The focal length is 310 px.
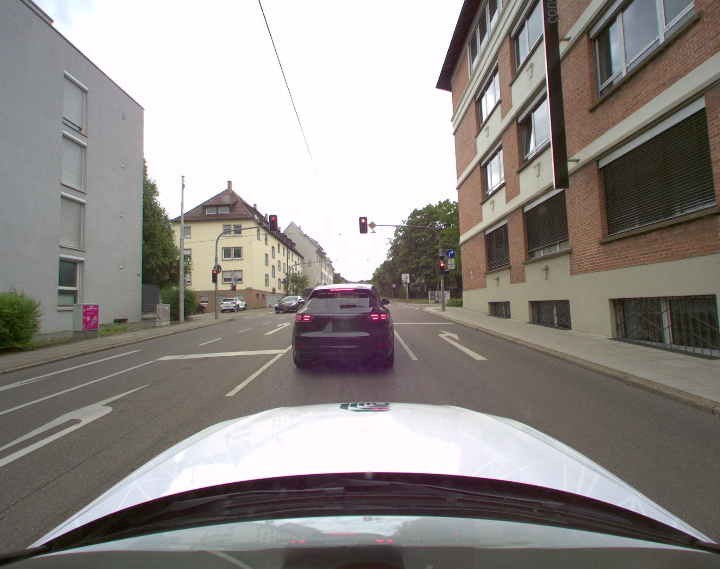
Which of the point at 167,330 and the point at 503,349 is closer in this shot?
the point at 503,349

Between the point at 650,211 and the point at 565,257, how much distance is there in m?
2.92

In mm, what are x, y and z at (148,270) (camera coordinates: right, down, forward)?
(-15308, -991, 22157)

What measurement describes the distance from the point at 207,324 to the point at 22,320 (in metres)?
7.73

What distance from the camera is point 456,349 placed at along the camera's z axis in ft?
25.1

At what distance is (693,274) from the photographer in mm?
5947

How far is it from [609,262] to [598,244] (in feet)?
2.05

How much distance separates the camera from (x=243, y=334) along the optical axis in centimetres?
1167

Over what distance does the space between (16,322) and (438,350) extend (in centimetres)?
1205

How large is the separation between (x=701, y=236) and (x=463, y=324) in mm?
7838

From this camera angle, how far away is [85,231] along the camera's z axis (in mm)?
14502

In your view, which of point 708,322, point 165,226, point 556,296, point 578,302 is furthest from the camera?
point 165,226

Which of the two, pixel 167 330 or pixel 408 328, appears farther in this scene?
pixel 167 330

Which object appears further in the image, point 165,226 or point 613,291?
point 165,226

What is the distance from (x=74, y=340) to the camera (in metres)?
11.0

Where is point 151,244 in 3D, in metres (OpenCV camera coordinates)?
(-13.07, -2.47, 19.22)

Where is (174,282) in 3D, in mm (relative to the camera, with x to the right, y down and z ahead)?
(-13094, -156, 21610)

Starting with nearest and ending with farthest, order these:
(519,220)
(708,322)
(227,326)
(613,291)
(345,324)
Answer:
(345,324), (708,322), (613,291), (519,220), (227,326)

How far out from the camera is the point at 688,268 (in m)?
6.02

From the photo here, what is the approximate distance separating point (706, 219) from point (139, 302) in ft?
74.9

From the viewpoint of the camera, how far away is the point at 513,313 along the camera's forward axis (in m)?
13.2

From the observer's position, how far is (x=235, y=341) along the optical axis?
971 cm

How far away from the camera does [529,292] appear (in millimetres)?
11812
